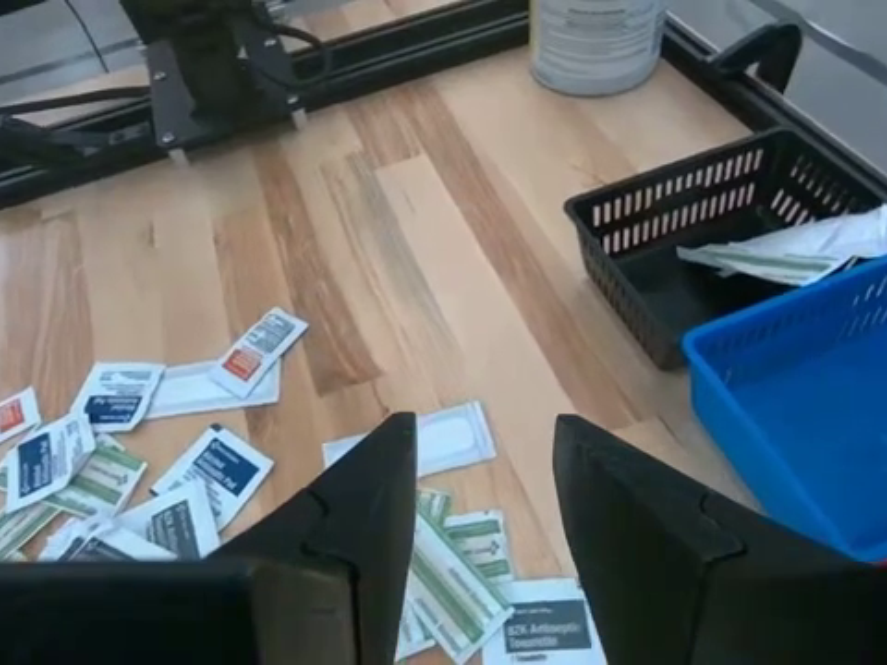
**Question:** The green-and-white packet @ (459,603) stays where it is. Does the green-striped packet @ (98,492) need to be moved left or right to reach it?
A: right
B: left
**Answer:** A

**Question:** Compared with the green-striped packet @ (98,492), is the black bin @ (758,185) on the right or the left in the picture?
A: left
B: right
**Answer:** B

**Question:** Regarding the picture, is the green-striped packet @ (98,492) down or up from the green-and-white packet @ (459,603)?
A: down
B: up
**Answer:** B

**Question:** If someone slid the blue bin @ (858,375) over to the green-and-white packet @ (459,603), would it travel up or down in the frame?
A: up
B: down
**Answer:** B

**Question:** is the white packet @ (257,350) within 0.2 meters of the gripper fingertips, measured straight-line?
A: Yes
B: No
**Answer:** B

